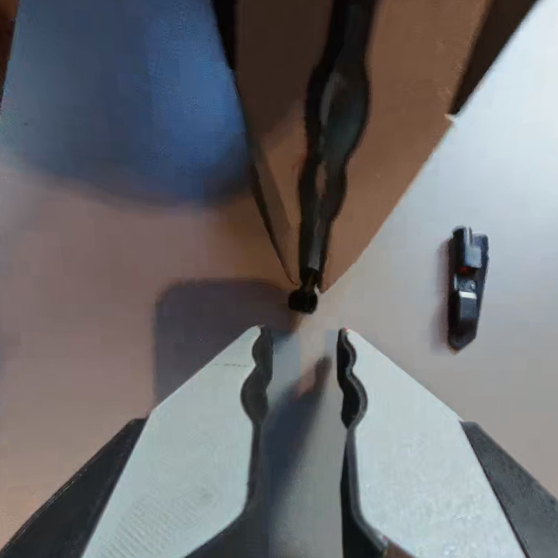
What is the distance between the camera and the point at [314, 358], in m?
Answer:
Looks like 0.154 m.
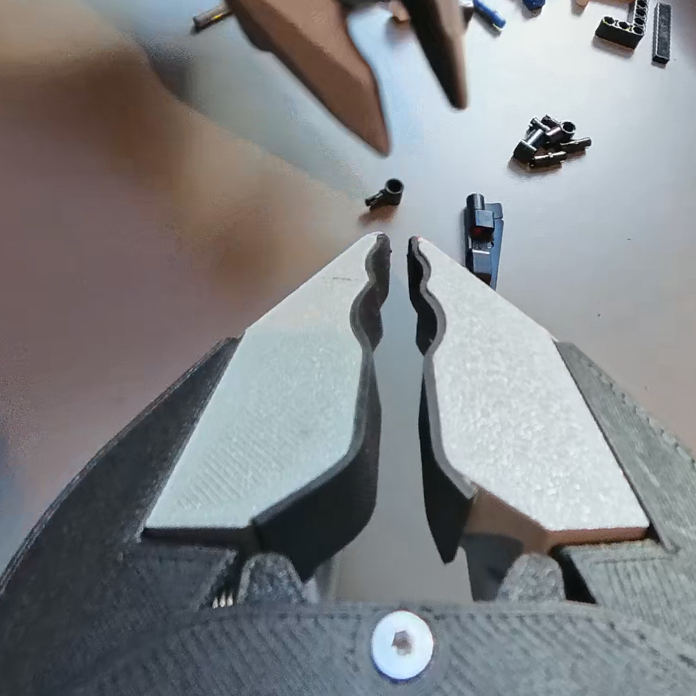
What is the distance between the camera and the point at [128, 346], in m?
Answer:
Looks like 0.175 m.
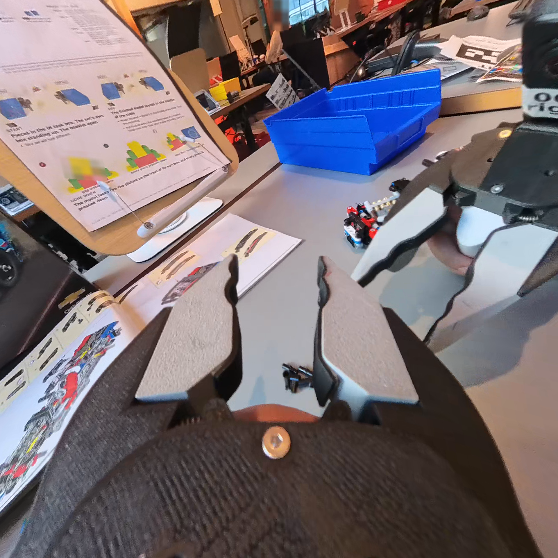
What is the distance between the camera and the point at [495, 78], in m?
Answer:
Looks like 0.467 m.
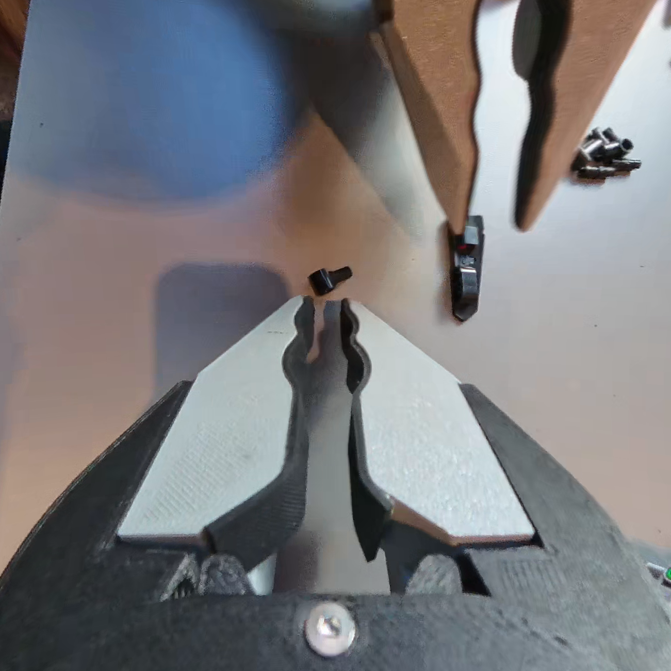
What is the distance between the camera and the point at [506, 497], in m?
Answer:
Looks like 0.070 m.
